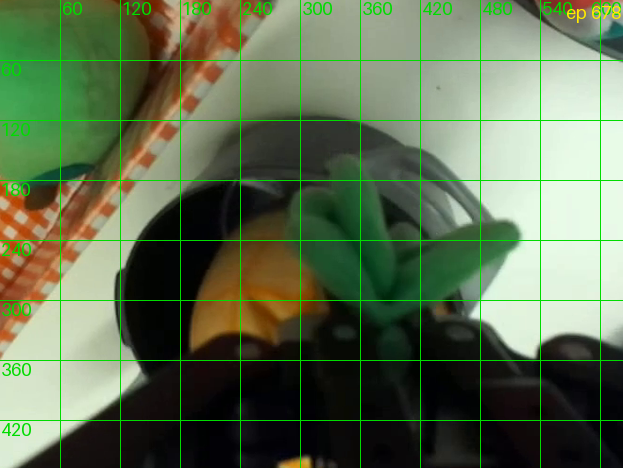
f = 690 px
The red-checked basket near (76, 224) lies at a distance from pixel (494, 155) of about 16.1 centimetres.
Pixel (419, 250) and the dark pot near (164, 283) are 12.3 centimetres apart.
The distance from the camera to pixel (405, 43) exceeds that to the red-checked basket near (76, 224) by 5.2 centimetres.
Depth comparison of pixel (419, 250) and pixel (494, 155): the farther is pixel (494, 155).
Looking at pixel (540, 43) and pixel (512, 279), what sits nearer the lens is pixel (540, 43).
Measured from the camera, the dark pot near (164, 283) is 25.3 centimetres away.
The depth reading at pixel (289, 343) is 13.3 centimetres.
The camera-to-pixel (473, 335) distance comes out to 13.3 centimetres.
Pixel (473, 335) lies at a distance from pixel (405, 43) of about 15.9 centimetres.
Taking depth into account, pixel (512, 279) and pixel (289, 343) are 19.0 centimetres apart.
